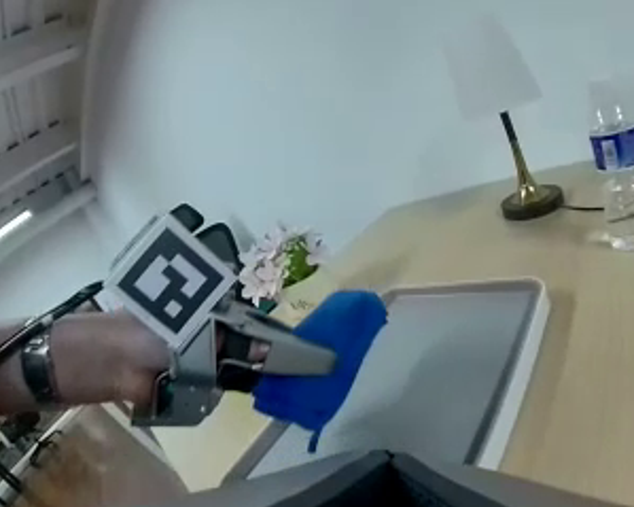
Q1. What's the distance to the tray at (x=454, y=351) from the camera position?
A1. 32.1 centimetres.

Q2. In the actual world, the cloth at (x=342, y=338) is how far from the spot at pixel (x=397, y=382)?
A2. 10.5 centimetres.

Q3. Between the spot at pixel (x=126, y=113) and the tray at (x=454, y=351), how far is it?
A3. 298.6 centimetres.

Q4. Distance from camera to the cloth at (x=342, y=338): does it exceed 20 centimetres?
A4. Yes.

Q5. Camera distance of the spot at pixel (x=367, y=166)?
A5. 114.5 centimetres.

